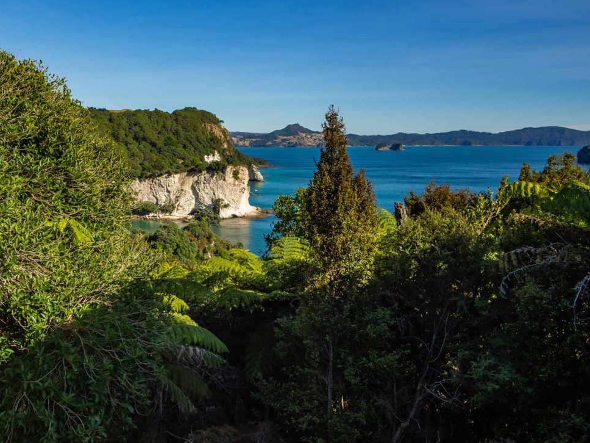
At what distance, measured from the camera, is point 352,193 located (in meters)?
5.95

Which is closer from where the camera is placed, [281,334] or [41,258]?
[41,258]

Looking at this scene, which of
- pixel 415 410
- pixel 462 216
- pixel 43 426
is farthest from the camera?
pixel 462 216

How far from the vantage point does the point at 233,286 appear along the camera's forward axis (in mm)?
8593

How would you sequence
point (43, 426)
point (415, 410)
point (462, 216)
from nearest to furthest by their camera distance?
point (43, 426), point (415, 410), point (462, 216)

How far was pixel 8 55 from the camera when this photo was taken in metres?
7.07

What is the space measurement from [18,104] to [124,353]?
396 centimetres

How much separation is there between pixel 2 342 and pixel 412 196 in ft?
50.4

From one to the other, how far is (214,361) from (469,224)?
4.17 m

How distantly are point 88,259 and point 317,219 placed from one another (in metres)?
3.11

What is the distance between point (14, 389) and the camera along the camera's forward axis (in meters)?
4.55

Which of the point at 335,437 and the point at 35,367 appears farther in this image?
the point at 335,437

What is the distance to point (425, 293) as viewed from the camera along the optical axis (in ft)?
19.3

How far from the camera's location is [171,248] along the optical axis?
36.4 m

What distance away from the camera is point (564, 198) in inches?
205

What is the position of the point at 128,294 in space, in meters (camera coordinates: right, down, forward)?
(-2.25, 0.99, 5.98)

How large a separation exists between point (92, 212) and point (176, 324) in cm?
239

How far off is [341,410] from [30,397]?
3.43 metres

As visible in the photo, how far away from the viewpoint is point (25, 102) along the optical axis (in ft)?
21.2

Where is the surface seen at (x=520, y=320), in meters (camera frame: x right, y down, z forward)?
(2.40, 1.05, 4.72)

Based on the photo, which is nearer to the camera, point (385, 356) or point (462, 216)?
point (385, 356)

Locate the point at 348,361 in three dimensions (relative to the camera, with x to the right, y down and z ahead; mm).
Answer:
(675, 1749, 5526)

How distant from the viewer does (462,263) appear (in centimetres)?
565
